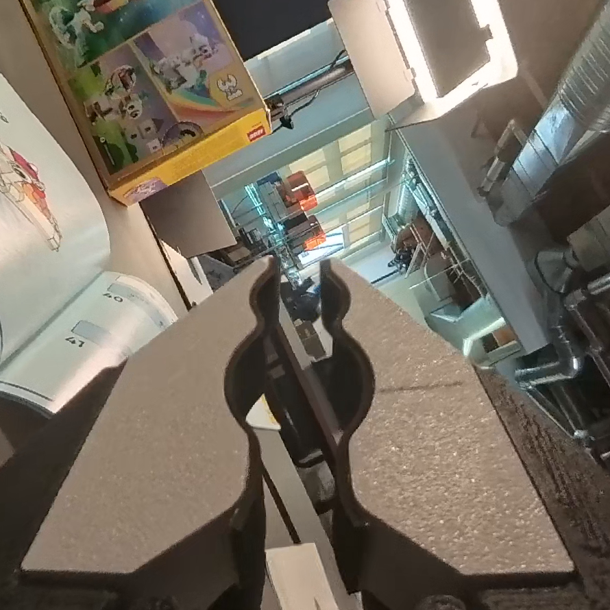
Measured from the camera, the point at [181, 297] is 0.51 m away.
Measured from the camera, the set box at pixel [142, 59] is 0.44 m away.
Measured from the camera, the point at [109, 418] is 0.09 m away.
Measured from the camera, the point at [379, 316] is 0.11 m away.
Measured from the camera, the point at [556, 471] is 0.08 m away.
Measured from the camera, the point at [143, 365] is 0.10 m away.
